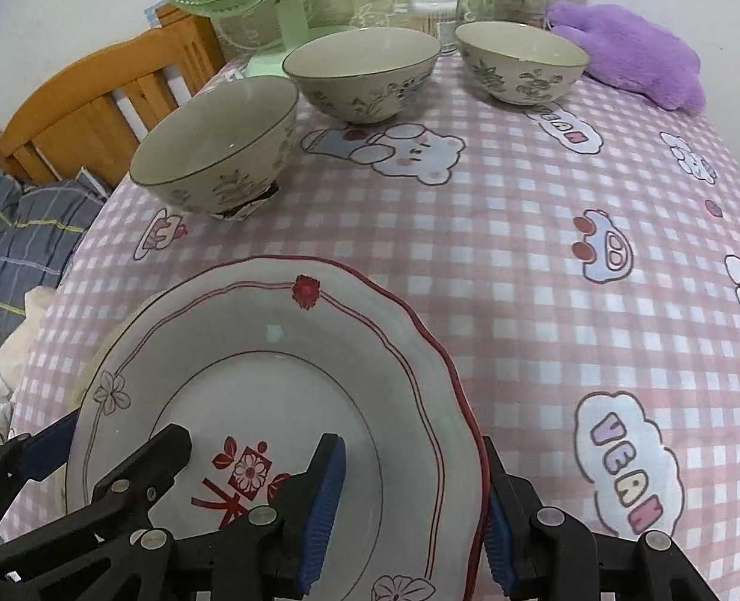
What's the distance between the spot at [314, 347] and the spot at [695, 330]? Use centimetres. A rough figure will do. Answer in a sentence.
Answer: The direct distance between the spot at [314, 347] and the spot at [695, 330] works out to 23 cm.
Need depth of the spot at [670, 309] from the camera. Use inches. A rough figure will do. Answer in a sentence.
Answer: In camera coordinates, the spot at [670, 309] has a depth of 7 in.
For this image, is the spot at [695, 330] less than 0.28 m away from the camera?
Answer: yes
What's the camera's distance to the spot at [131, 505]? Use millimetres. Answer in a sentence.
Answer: From where the picture was taken, the spot at [131, 505] is about 86 mm away.
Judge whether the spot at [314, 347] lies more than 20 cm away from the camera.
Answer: no
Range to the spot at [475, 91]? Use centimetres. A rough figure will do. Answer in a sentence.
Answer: The camera sees the spot at [475, 91] at a depth of 32 cm.
